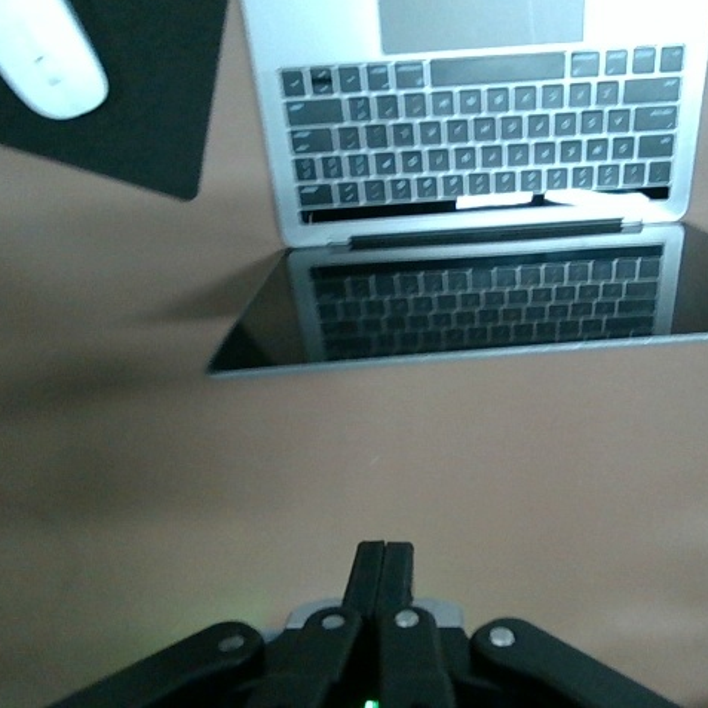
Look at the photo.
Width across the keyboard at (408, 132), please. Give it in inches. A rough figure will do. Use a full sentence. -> Side to side, the width of the keyboard at (408, 132) is about 4 inches.
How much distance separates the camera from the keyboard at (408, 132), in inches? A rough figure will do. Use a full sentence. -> The camera sees the keyboard at (408, 132) at a depth of 16 inches.
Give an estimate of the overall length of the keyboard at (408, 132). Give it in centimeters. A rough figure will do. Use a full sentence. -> Along its longest axis, the keyboard at (408, 132) measures 27 centimeters.
